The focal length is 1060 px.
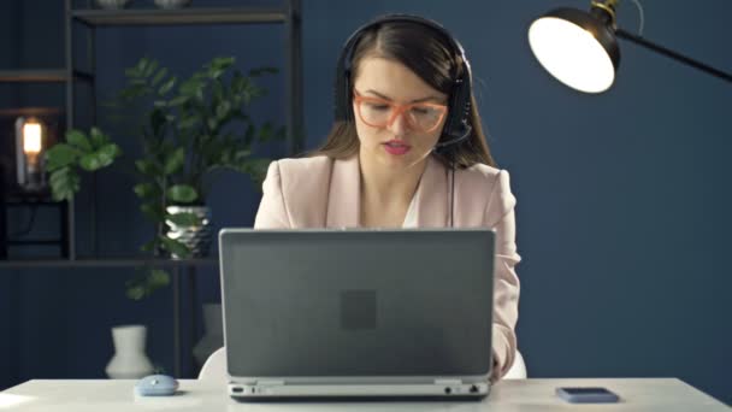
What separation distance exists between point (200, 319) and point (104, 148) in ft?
2.58

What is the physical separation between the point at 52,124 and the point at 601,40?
6.55 ft

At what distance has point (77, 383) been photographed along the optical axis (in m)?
1.79

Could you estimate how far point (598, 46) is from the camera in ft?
7.11

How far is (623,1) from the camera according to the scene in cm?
371

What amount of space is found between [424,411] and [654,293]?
8.01ft

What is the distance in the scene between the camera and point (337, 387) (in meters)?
1.53

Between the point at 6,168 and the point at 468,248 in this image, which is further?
the point at 6,168

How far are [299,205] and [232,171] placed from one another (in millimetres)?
1620

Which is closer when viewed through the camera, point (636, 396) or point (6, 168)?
point (636, 396)

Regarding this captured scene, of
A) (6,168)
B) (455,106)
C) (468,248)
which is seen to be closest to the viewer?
(468,248)

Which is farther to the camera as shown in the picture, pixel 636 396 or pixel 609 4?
pixel 609 4

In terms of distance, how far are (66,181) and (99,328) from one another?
0.71m

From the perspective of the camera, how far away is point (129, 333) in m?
3.38

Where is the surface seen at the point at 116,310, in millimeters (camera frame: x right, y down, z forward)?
(-890, 371, 3783)

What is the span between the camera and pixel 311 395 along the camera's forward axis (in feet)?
5.07

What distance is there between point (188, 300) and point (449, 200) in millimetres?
1747

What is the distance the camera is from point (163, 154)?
340 cm

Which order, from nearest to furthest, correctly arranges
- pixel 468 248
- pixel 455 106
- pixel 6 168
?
1. pixel 468 248
2. pixel 455 106
3. pixel 6 168

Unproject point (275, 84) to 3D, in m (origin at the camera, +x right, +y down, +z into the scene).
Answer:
(-0.32, -0.43, 3.75)

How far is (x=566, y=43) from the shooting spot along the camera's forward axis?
2.25 m

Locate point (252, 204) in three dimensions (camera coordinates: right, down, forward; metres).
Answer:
(-0.40, -0.01, 3.78)

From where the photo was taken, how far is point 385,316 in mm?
1477
